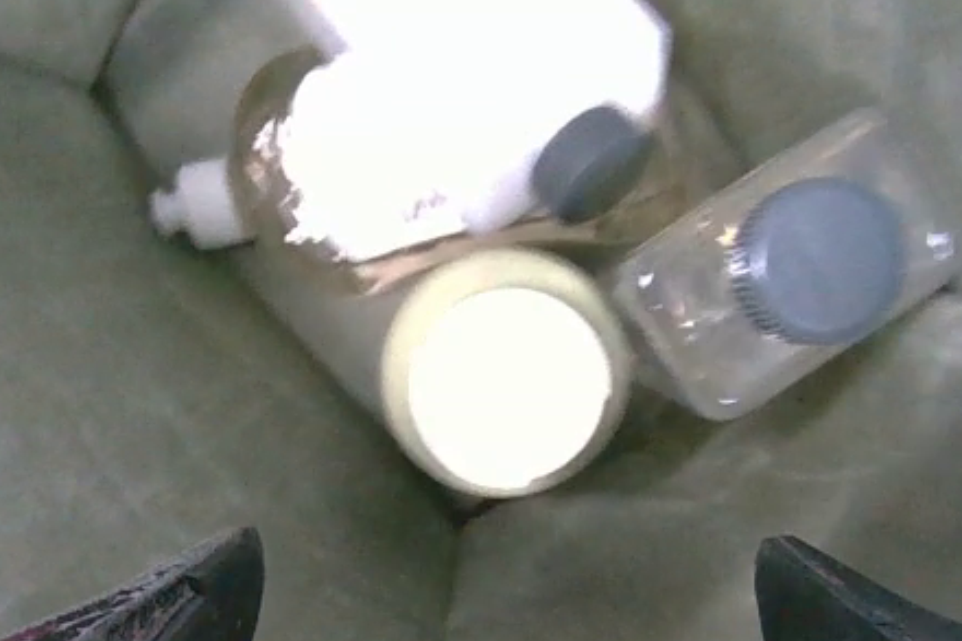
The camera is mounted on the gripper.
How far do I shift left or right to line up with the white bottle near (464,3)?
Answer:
left: 0.015m
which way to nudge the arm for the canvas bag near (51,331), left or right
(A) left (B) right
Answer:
A
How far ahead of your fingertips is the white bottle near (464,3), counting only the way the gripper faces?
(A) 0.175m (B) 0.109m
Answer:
A
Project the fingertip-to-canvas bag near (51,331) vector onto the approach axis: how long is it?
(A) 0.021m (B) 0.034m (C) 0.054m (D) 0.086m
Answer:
D
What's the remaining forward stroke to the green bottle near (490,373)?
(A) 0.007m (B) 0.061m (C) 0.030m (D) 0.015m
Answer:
B
